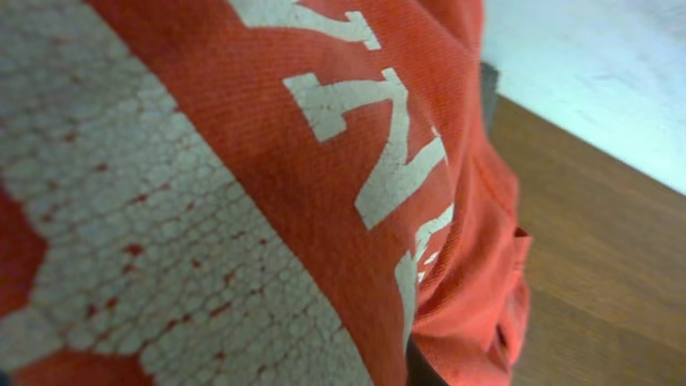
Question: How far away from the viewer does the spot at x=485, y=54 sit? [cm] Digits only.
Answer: 27.1

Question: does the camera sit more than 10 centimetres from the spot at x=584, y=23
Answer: yes

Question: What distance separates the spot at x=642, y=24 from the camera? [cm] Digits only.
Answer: 20.4

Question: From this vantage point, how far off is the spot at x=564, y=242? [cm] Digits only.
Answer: 30.8

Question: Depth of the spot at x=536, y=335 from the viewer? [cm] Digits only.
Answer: 28.8

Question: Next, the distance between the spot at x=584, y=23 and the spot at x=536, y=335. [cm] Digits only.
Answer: 23.6

